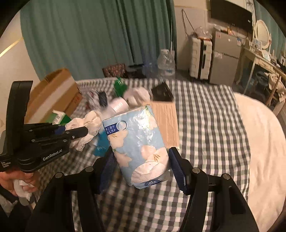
The vector from the cloth near (89, 124) to the point at (136, 171) has a length of 13 cm.
From the lens, the cloth near (89, 124) is about 18 cm away.
The point at (146, 29) is at a depth of 139 cm.
Looking through the camera, the point at (186, 59) is about 153 cm away.
The range from the camera to the blue-and-white tissue pack near (137, 145) is 9 cm.
